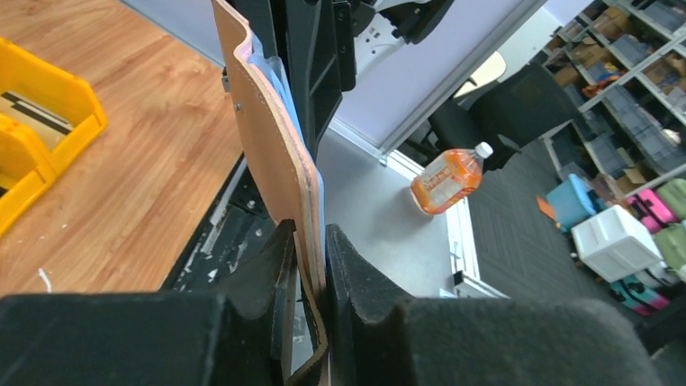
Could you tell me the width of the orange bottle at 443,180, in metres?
I'd say 0.107 m.
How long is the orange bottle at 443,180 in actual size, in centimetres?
Around 19.8 cm, longest side.
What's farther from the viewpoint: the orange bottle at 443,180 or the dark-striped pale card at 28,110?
The orange bottle.
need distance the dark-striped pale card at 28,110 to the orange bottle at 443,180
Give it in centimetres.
Looks like 75.6 cm.
